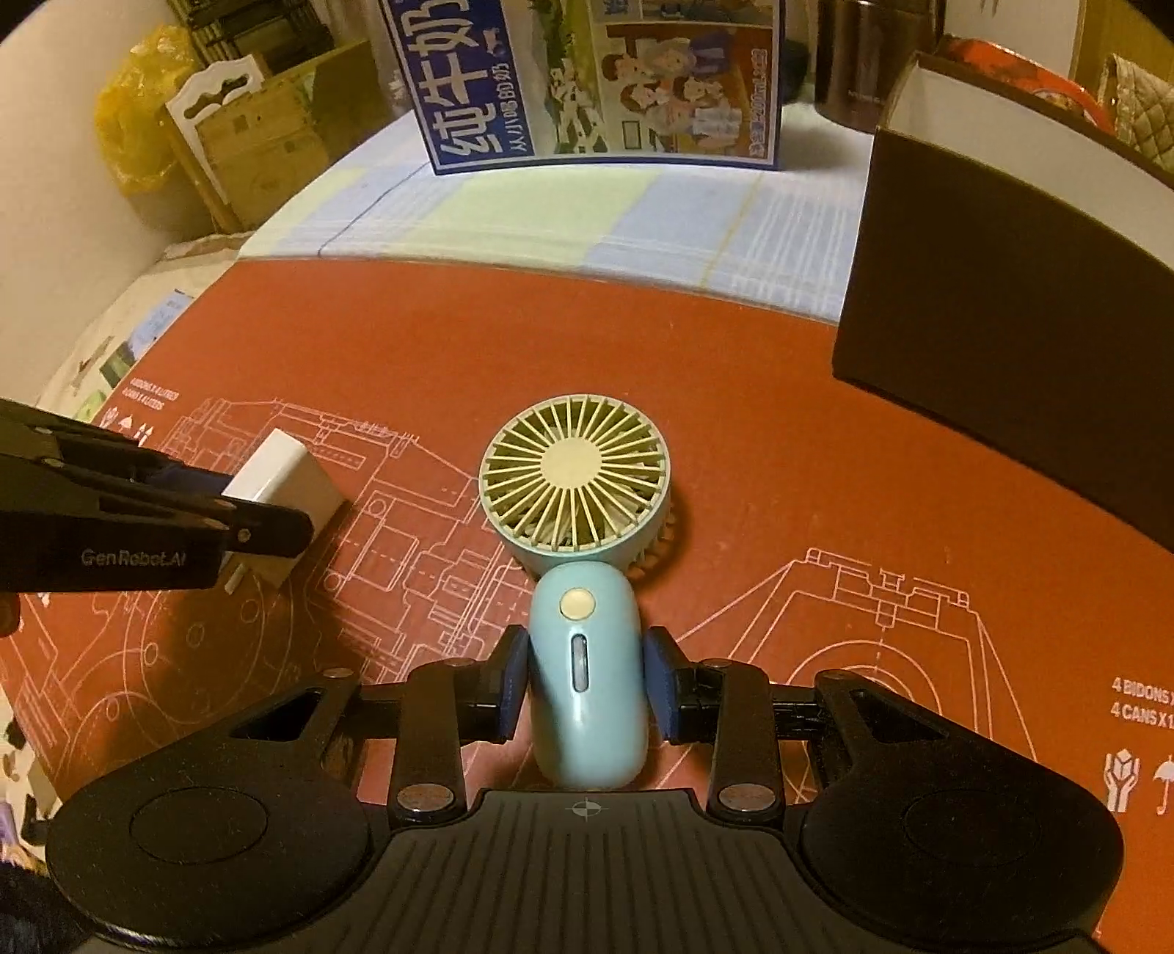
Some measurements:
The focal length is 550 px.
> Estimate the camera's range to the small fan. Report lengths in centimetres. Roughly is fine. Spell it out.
Fifteen centimetres
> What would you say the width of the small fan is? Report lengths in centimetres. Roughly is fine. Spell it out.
Five centimetres
